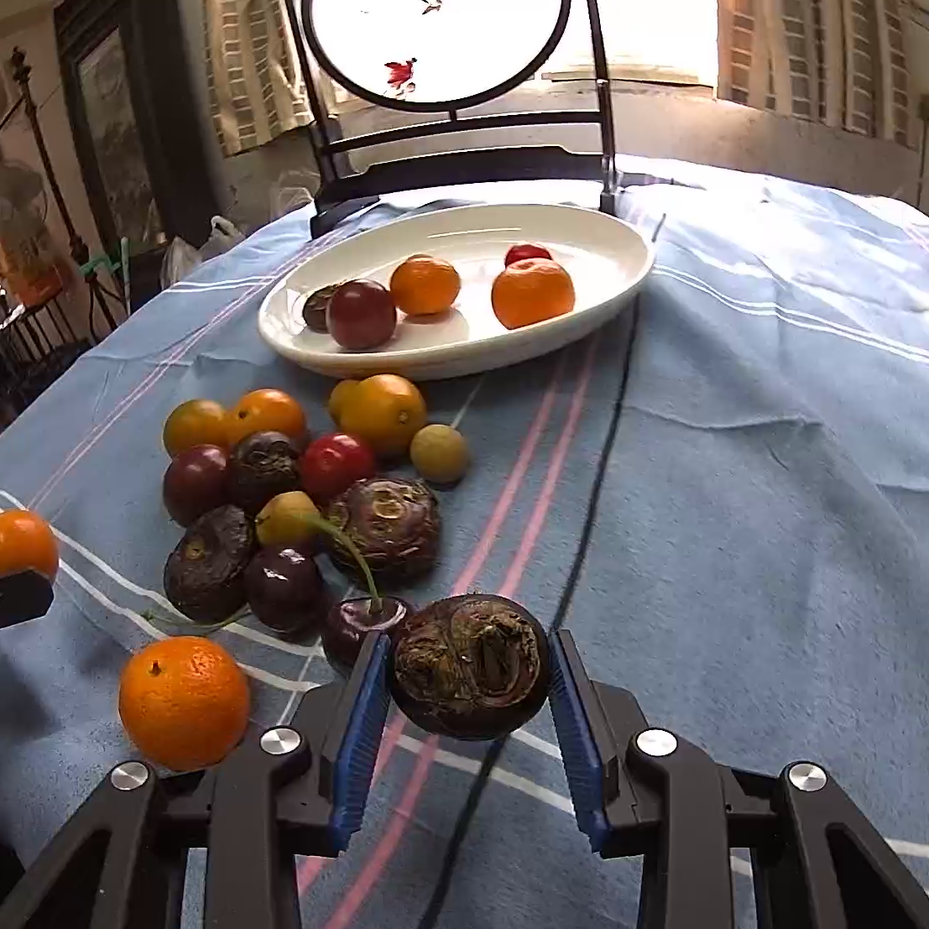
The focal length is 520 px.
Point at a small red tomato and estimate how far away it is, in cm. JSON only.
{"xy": [334, 460], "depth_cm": 18.7}
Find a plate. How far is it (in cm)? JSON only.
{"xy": [604, 255], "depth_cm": 31.3}
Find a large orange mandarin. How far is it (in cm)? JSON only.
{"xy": [180, 691], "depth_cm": 12.3}
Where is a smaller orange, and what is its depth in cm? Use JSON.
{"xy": [423, 285], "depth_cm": 28.2}
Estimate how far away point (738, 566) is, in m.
0.16
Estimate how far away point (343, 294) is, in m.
0.27
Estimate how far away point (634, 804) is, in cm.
6.7
